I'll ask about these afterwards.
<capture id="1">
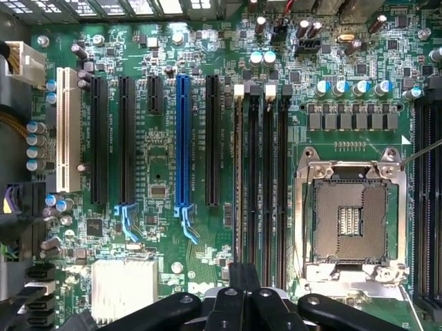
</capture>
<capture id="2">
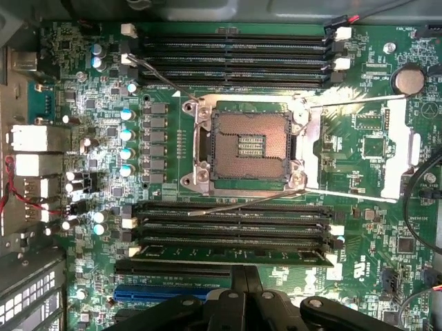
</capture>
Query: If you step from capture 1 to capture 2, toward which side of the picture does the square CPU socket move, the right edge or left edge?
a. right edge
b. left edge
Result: b
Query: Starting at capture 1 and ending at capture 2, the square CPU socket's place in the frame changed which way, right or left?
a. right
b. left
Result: b
